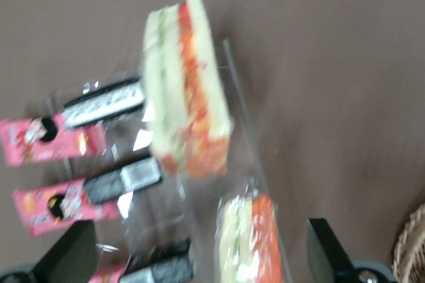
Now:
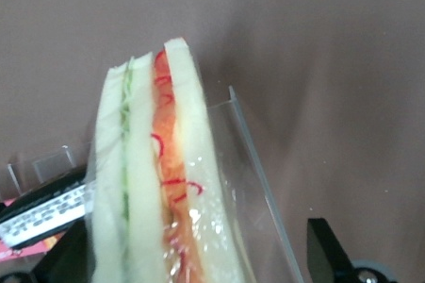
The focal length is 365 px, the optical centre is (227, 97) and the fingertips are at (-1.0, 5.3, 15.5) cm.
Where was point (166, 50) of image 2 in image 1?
[187, 2]
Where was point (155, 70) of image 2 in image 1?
[181, 11]
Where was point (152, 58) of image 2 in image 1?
[178, 6]
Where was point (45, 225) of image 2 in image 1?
[97, 112]
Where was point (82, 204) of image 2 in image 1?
[124, 100]
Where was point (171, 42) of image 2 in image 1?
out of view
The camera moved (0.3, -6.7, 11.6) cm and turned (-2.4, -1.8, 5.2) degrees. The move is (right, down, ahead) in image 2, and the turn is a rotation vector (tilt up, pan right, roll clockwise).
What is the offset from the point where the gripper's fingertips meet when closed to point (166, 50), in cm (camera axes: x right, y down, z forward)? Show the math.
Match in image 1: (187, 2)
Lens distortion: small
With the camera's turn undone = (187, 2) rotated by (2.4, 1.8, -5.2) degrees = (189, -11)
Shift in y = -11 − 50 = -61 px
Pixels from centre = -11 − 97 = -108 px
Depth = (focal length × move down − pixels from centre × move ahead) ÷ shift = (365 × (-6.7) − (-108) × 11.6) ÷ (-61) = (-2445.5 − (-1252.8)) ÷ (-61) = -1192.7 ÷ (-61) = 19.6 cm
Right of the camera = (x − centre x) × depth ÷ focal length = (166 − 227) × 19.6 ÷ 365 = -3.3 cm
Down from the camera = (y − centre y) × depth ÷ focal length = (50 − 97) × 19.6 ÷ 365 = -2.5 cm
From the fingertips = (right, down, depth) − fingertips = (-3.3, -2.5, 19.6) − (-1.0, 5.3, 15.5) = (-2.3, -7.8, 4.1) cm
Between the fingers? no
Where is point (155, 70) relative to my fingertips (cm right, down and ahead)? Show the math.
Match in image 1: (181, 11)
Lens distortion: small
With the camera's turn undone = (181, 11) rotated by (2.4, 1.8, -5.2) degrees = (184, -1)
Shift in y = -1 − 70 = -71 px
Pixels from centre = -1 − 97 = -98 px
Depth = (focal length × move down − pixels from centre × move ahead) ÷ shift = (365 × (-6.7) − (-98) × 11.6) ÷ (-71) = (-2445.5 − (-1136.8)) ÷ (-71) = -1308.7 ÷ (-71) = 18.4 cm
Right of the camera = (x − centre x) × depth ÷ focal length = (155 − 227) × 18.4 ÷ 365 = -3.6 cm
Down from the camera = (y − centre y) × depth ÷ focal length = (70 − 97) × 18.4 ÷ 365 = -1.4 cm
From the fingertips = (right, down, depth) − fingertips = (-3.6, -1.4, 18.4) − (-1.0, 5.3, 15.5) = (-2.6, -6.7, 2.9) cm
Between the fingers? no
